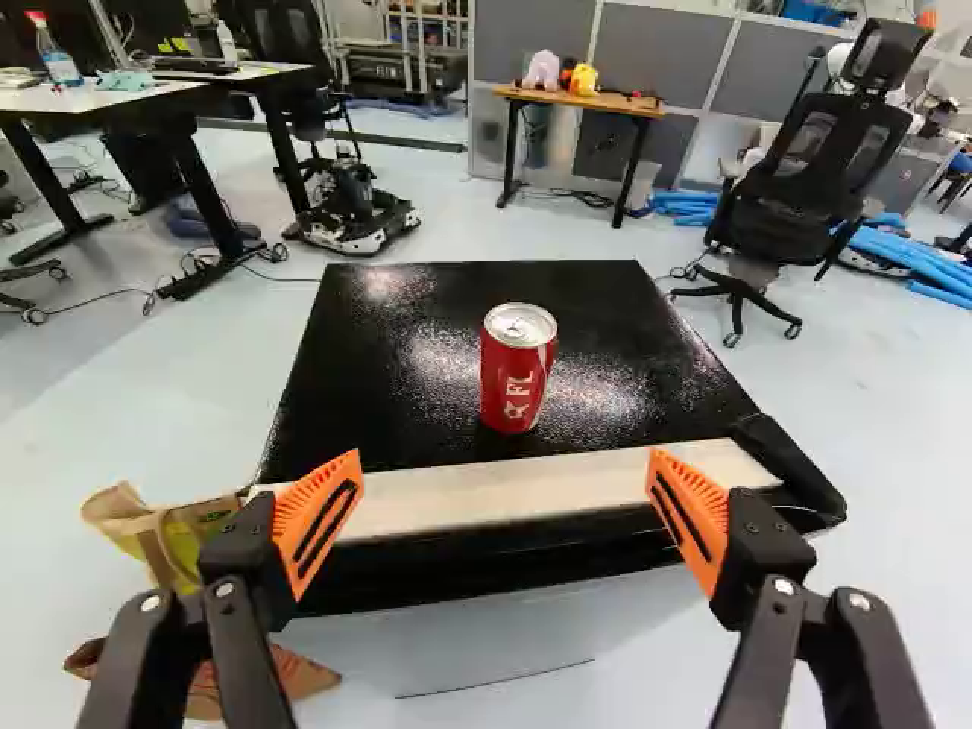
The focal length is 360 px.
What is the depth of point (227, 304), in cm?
168.0
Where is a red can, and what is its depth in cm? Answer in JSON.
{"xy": [515, 378], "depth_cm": 28.7}
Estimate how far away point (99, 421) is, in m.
1.203
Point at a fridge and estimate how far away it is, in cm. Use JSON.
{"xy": [608, 325], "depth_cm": 45.7}
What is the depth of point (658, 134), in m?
2.658
